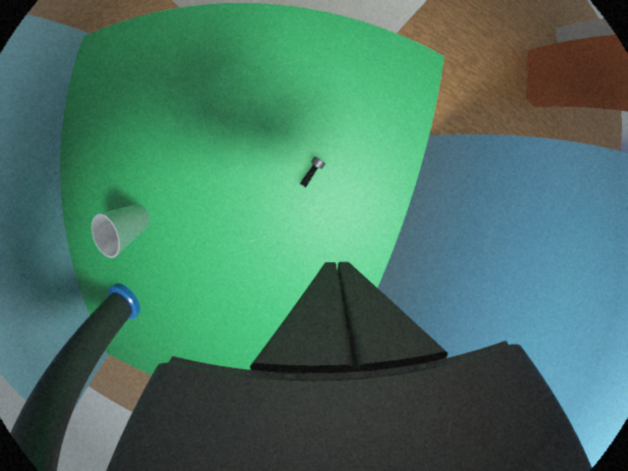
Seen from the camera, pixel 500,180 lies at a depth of 0.46m.
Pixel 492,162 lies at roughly 0.49m from the camera.
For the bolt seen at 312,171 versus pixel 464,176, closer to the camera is the bolt seen at 312,171.
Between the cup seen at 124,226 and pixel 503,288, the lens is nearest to the cup seen at 124,226.
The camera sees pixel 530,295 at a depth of 0.32m.
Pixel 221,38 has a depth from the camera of 0.22m.
